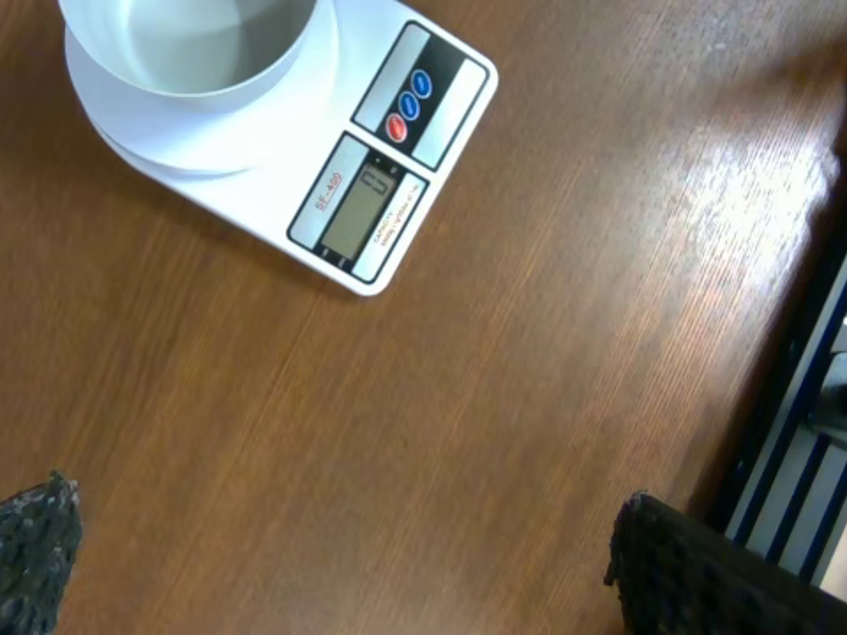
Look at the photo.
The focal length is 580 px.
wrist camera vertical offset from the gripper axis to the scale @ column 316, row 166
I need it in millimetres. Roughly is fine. up 9
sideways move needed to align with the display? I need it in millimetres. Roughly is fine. right 10
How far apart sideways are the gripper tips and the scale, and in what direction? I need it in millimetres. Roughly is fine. left 21
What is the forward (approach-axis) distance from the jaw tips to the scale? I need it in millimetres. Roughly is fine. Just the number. 246
